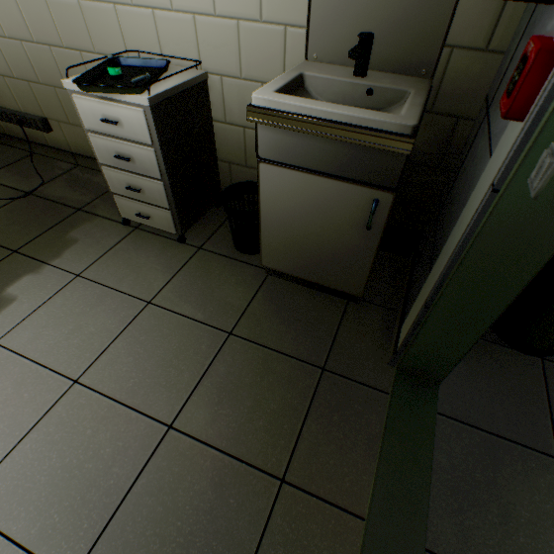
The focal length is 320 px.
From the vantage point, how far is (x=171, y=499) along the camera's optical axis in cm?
112

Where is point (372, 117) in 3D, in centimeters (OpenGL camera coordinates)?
(32, 53, -106)

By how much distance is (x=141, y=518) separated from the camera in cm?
108

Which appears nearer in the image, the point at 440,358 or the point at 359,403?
the point at 440,358

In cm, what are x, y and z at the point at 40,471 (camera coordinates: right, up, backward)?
(-88, -72, -118)

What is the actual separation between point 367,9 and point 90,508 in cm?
220

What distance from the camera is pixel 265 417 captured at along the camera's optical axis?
4.34 feet

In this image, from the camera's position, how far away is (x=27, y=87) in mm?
2463

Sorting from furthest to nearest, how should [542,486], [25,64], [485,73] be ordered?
[25,64]
[485,73]
[542,486]

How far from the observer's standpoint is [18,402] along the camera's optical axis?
1.36 meters

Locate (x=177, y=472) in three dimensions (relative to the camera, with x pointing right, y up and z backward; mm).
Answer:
(-372, -738, -1180)

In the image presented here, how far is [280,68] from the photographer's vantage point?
165 cm

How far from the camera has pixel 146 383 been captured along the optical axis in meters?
1.43

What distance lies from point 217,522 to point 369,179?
1358 millimetres

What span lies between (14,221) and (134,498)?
2.06 m

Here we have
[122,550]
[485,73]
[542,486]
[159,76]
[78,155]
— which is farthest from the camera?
[78,155]

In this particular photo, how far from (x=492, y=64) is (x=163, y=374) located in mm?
1935

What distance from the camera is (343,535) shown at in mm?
1046

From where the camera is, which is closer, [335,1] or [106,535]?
[106,535]

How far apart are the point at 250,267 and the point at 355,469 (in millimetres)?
1205

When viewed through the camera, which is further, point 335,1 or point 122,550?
point 335,1

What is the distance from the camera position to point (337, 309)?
5.71 feet

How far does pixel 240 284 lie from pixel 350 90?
43.5 inches
